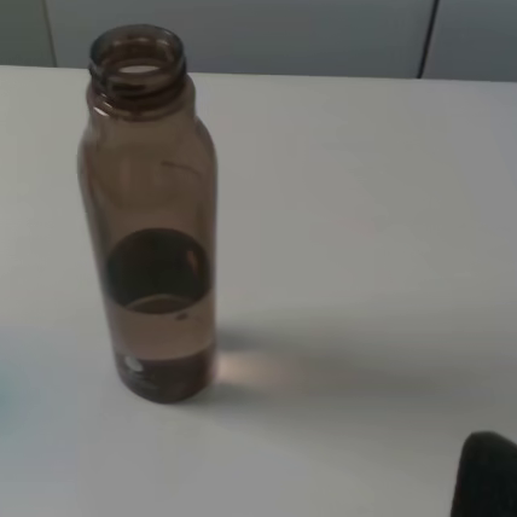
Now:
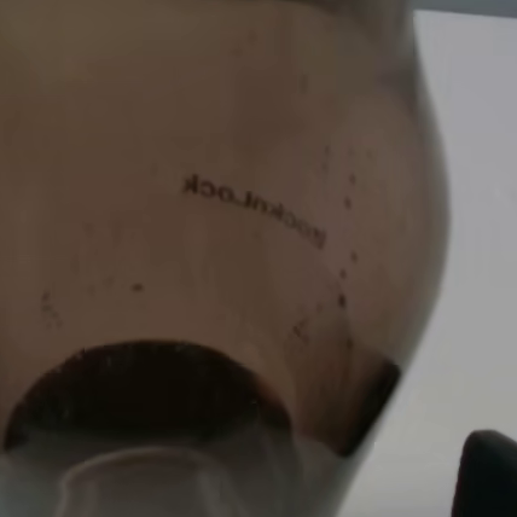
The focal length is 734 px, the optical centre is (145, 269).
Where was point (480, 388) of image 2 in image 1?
[323, 256]
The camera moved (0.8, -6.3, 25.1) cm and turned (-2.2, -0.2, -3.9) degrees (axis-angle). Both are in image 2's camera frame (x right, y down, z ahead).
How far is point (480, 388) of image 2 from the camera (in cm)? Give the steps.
In image 1: (323, 256)
Lens distortion: small
Corrected for the turn = (323, 256) rotated by (2.2, 0.2, 3.9) degrees = (327, 240)
Disparity in x = 327 - 480 = -153 px
Pixels from centre = 327 - 145 = 182 px
Depth = (focal length * move right - pixels from centre * move ahead) / disparity = (734 * 0.8 - 182 * 25.1) / (-153) = (587.2 - 4568.2) / (-153) = -3981 / (-153) = 26.0 cm
